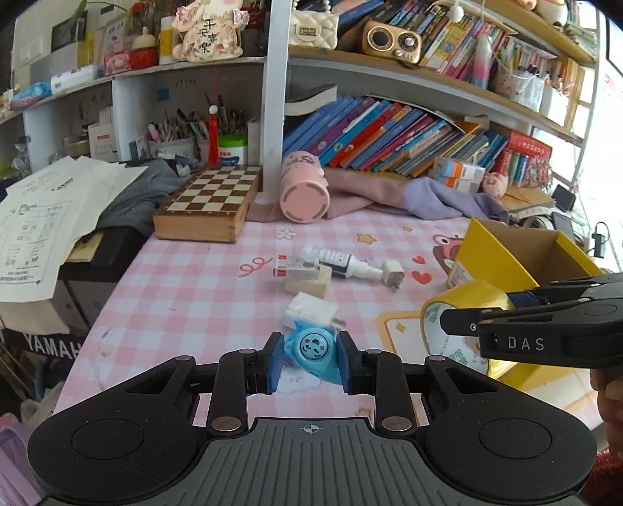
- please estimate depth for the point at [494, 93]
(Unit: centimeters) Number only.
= 53
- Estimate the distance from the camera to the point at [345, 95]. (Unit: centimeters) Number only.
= 61
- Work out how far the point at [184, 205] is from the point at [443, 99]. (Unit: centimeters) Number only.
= 79
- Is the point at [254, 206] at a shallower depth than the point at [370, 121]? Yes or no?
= yes
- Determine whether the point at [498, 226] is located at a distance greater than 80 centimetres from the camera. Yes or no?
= no
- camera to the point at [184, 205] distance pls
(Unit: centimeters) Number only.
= 46
